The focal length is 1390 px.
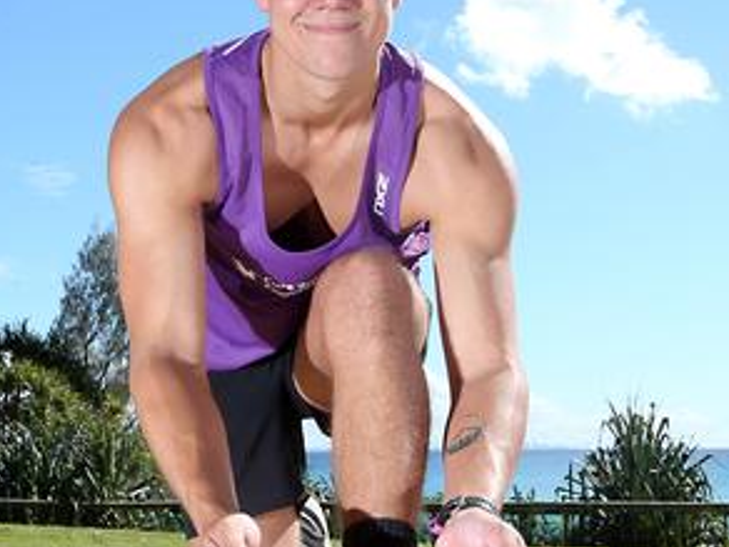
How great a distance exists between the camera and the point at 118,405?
4193 cm

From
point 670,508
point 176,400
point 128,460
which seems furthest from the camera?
point 128,460

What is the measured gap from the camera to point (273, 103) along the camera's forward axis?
10.3ft

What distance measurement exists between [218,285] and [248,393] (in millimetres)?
433

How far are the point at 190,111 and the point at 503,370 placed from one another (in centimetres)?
92

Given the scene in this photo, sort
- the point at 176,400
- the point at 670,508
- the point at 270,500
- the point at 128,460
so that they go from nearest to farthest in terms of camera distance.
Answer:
the point at 176,400 → the point at 270,500 → the point at 670,508 → the point at 128,460

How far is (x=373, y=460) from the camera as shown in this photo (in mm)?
2821

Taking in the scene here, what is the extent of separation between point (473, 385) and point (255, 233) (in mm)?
647

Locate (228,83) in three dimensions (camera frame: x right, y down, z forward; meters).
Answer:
(-0.31, -0.43, 3.13)

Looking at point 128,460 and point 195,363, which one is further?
point 128,460

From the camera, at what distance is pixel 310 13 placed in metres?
2.94

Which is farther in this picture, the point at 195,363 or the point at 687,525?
the point at 687,525

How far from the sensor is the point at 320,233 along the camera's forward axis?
3.33 m

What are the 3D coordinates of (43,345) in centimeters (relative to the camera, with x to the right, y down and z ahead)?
(-1190, 268, 5113)

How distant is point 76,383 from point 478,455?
47.4 metres

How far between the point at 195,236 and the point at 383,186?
0.43m

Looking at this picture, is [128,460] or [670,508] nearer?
[670,508]

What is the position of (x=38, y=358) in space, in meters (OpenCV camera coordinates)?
(-11.93, 3.10, 50.47)

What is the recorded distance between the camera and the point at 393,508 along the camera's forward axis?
9.28ft

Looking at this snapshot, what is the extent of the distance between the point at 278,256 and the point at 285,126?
1.00 ft

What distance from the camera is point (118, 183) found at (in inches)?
121

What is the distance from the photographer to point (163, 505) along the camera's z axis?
1547 cm

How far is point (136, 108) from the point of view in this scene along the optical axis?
3.16 m
